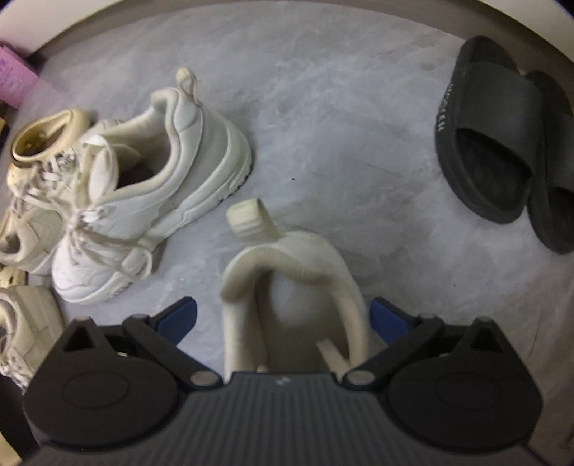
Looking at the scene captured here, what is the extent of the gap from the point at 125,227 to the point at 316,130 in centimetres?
20.5

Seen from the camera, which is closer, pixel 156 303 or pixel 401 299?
pixel 401 299

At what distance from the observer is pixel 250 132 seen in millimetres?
269

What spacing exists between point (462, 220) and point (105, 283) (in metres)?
0.37

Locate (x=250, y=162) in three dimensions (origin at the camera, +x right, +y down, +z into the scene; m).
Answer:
(-0.035, -0.076, 0.257)

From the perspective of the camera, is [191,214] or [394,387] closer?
[394,387]

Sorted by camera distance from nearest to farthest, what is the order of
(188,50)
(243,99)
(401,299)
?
(401,299) → (243,99) → (188,50)

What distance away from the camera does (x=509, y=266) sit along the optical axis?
0.651 feet

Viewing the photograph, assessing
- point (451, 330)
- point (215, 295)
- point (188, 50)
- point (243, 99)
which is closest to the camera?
point (451, 330)

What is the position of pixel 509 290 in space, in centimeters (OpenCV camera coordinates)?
(22.9, 5.4, 19.5)

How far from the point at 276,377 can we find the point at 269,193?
0.21m

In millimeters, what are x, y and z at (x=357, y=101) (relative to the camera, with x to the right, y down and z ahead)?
(78, -149, 255)

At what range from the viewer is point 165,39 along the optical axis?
34.2cm

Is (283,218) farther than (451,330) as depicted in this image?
Yes

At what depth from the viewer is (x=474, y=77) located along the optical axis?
18.2cm

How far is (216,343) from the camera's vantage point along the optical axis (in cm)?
23.7

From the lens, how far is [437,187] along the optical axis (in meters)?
0.23

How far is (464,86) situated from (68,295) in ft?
1.59

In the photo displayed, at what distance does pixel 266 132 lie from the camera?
26.6cm

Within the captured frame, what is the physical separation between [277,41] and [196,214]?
10.33 inches

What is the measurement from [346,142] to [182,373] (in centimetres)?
24.6

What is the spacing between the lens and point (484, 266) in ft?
0.67

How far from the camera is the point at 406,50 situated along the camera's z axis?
256 millimetres
